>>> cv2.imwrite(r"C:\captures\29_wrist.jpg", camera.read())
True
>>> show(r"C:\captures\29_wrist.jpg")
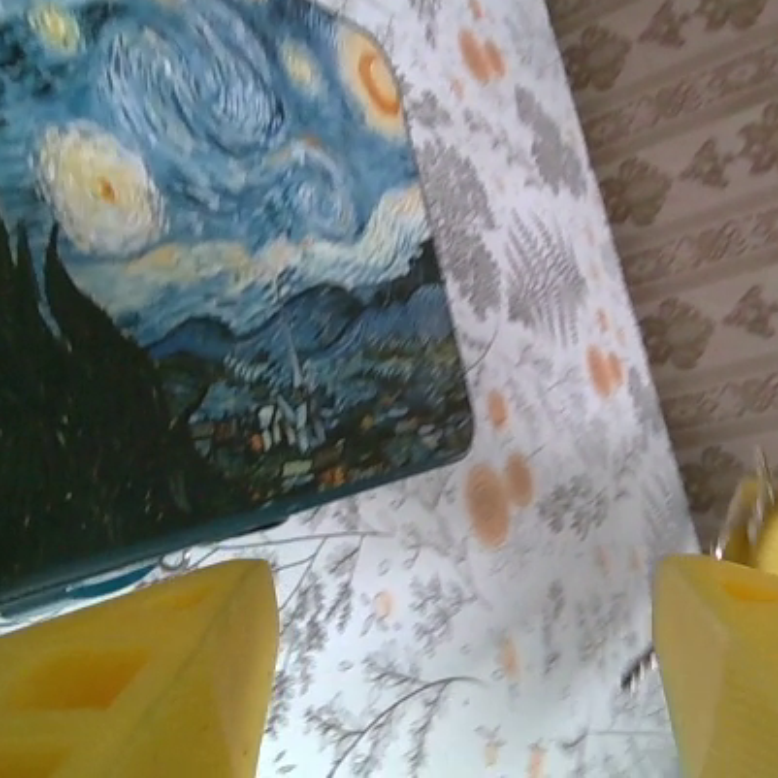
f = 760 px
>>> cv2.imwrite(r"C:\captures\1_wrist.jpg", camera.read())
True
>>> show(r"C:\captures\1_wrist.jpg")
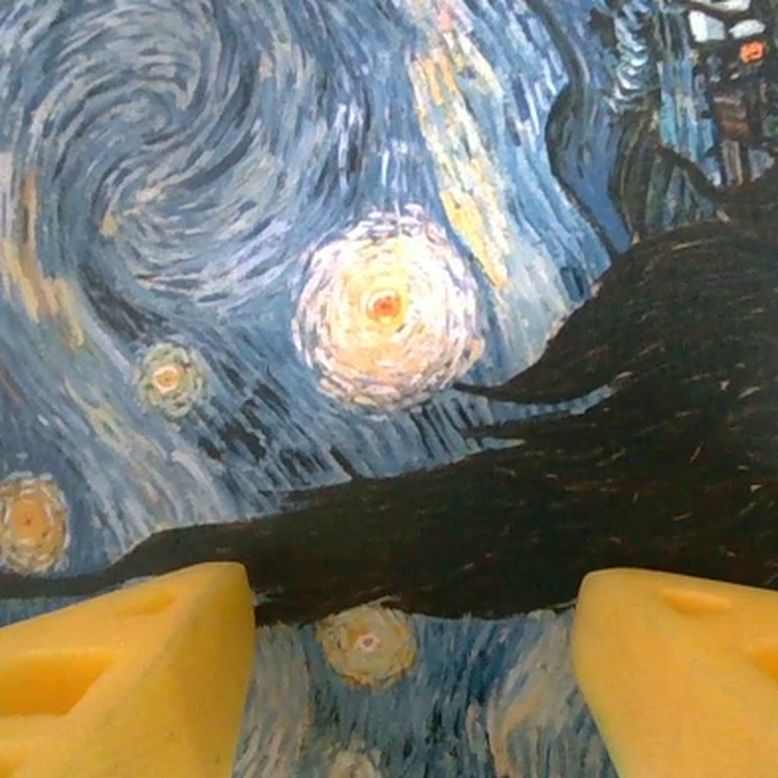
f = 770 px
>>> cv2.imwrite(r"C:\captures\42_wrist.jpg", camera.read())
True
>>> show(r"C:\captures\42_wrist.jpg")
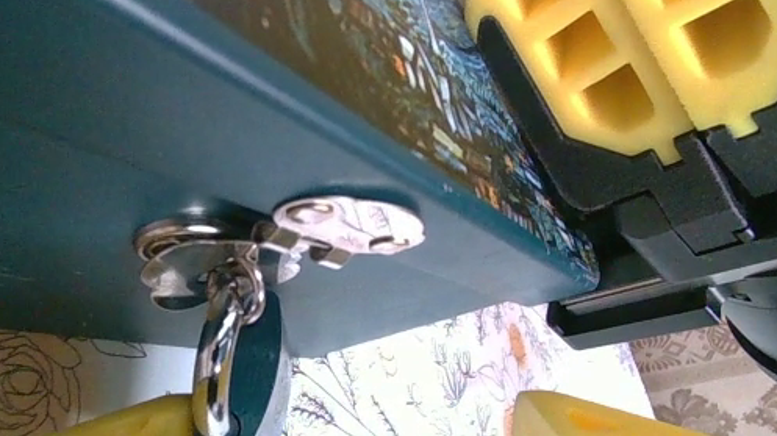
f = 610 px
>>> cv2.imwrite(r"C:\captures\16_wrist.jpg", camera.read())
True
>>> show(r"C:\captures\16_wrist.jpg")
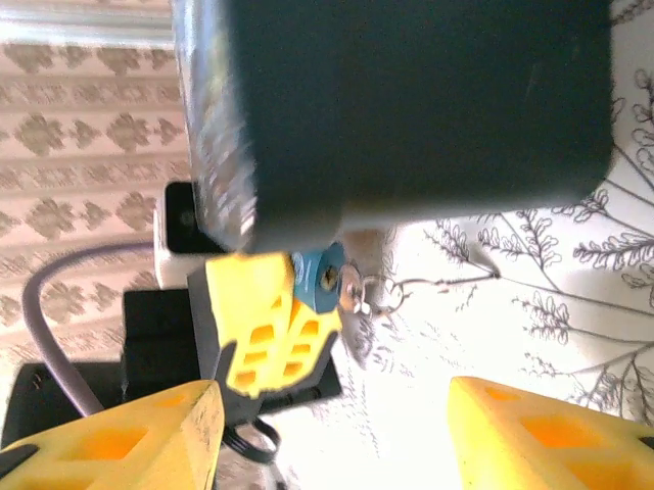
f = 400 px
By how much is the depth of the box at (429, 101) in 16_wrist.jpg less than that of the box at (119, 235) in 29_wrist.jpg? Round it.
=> 6 centimetres
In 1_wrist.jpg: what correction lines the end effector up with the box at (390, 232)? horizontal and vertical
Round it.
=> Left by 1 centimetre and up by 4 centimetres
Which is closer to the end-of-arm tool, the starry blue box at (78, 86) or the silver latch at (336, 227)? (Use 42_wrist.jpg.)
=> The silver latch
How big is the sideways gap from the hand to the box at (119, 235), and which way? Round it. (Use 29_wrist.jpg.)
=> Left by 6 centimetres
